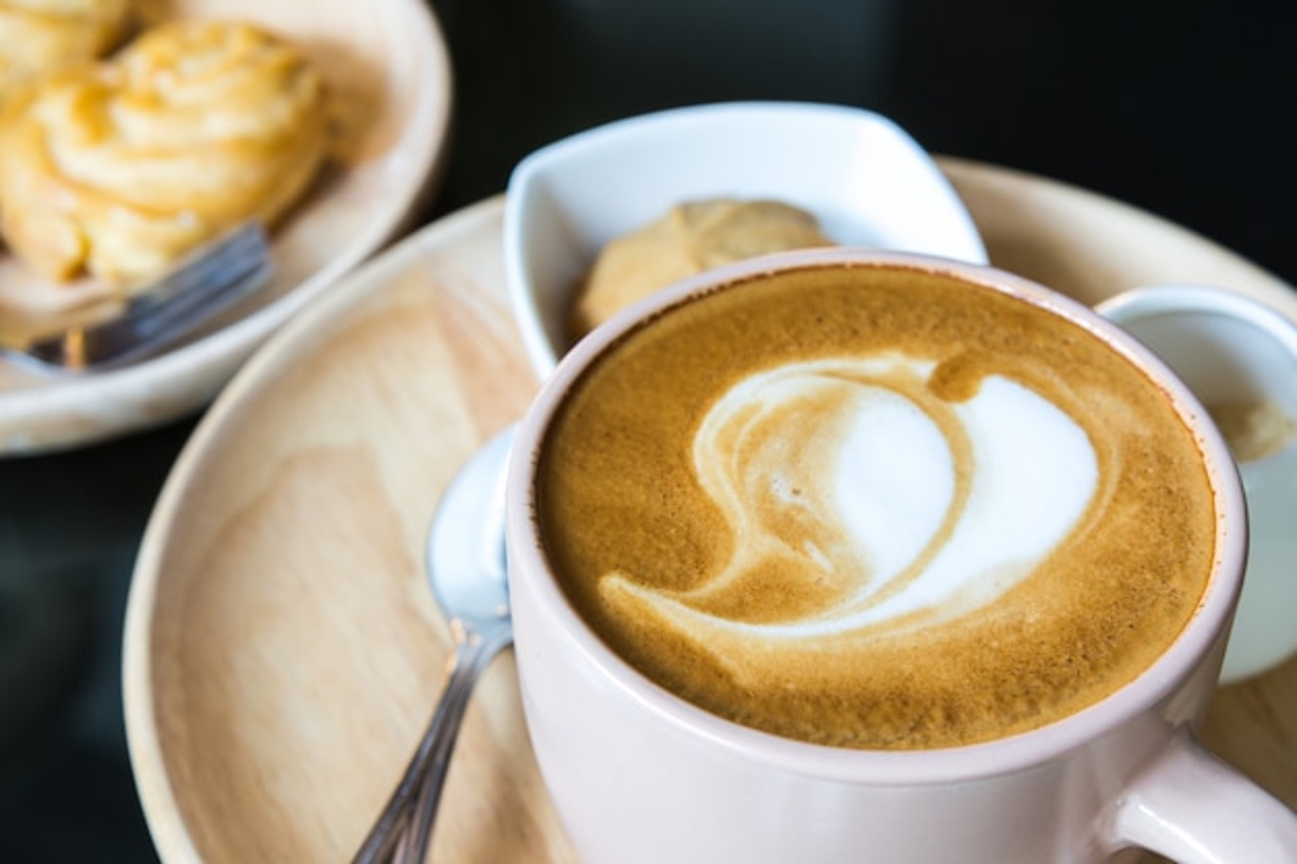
[INFO] depth of the white ceramic dish at (715,164): 37.7cm.
[INFO] farther from viewpoint the rim of cup vs the pastry at (686,251): The pastry.
[INFO] width across the rim of cup: 8.4cm.
